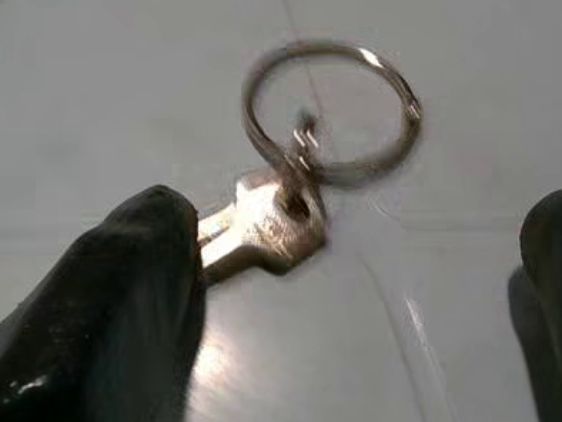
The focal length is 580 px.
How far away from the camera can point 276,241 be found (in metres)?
0.118

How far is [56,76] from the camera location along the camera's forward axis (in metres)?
0.141

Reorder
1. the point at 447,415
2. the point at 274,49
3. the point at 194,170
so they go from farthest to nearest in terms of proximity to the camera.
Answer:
1. the point at 274,49
2. the point at 194,170
3. the point at 447,415

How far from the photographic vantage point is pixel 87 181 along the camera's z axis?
12.5 cm

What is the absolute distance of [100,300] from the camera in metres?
0.067

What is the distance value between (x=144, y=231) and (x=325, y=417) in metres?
0.047

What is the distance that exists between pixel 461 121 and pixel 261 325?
2.90 inches

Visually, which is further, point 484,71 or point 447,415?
point 484,71

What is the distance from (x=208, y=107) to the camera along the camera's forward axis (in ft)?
0.454

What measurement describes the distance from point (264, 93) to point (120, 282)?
0.272 ft

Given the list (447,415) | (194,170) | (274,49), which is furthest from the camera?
(274,49)

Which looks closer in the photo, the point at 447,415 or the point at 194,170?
the point at 447,415

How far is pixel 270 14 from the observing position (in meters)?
0.160

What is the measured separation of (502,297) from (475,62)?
2.82 inches

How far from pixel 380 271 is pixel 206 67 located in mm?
68

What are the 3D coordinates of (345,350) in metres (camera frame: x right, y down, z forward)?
(0.012, 0.026, 0.109)

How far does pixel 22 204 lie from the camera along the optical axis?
0.121 meters

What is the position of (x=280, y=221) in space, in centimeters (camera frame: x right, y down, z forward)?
(0.0, 0.2, 12.1)

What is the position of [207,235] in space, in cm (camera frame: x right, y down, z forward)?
(-1.5, 0.5, 11.7)

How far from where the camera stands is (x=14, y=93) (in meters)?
0.137

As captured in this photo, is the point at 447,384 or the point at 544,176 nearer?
the point at 447,384

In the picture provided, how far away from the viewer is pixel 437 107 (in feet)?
0.476
